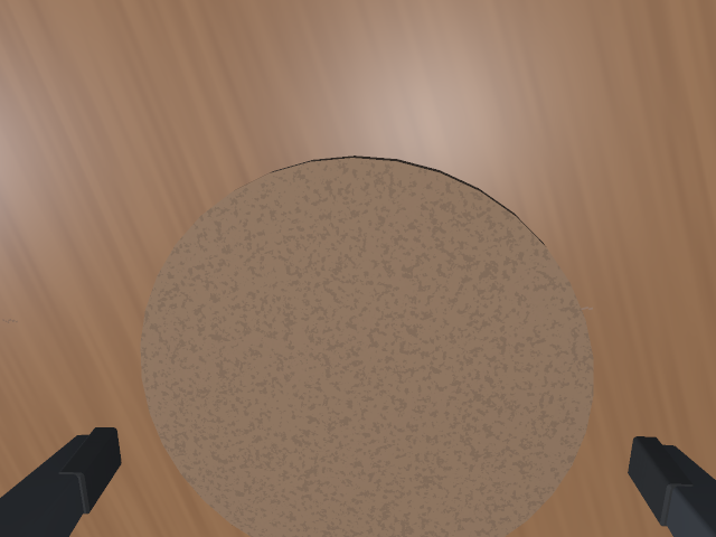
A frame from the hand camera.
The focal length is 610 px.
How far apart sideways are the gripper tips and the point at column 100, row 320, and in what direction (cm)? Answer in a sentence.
My estimate is 6.6 cm left.

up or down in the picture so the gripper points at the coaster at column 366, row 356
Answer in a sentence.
That's a move up.

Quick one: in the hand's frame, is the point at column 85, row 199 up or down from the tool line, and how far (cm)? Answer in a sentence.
That's 4.8 cm up, gripper frame.

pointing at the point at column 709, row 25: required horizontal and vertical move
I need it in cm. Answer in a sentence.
It needs 6.3 cm right and 8.4 cm up.

